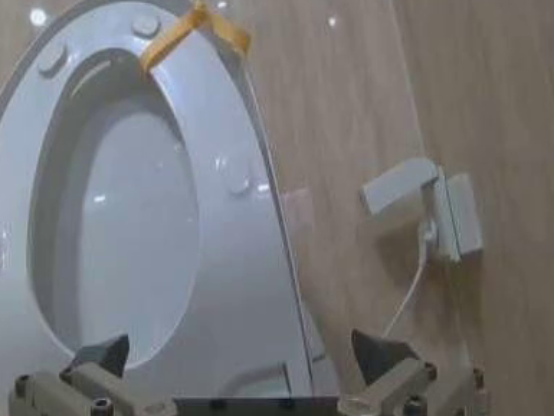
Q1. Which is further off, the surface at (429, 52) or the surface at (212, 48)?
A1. surface at (429, 52)

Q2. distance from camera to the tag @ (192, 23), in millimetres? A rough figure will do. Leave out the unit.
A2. 569

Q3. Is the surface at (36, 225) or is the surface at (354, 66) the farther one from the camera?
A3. surface at (354, 66)

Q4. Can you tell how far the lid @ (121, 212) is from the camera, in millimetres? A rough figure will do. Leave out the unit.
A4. 580

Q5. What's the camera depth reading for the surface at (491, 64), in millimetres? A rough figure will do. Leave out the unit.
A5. 599

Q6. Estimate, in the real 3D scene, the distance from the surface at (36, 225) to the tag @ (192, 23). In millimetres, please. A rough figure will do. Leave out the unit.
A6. 263

